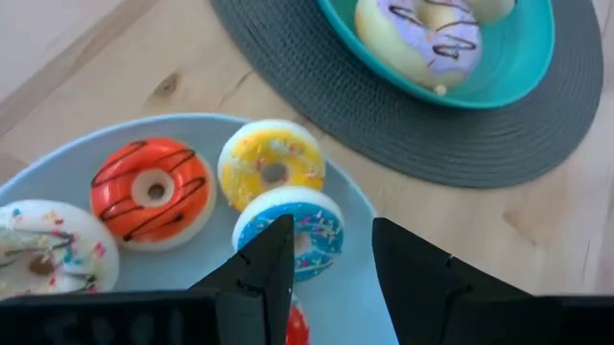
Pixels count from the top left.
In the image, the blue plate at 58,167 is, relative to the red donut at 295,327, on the left.
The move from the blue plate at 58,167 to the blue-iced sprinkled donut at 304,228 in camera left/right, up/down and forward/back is 4 inches to the right, 1 inch down and 0 inches back.
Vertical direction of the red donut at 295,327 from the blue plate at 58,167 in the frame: down
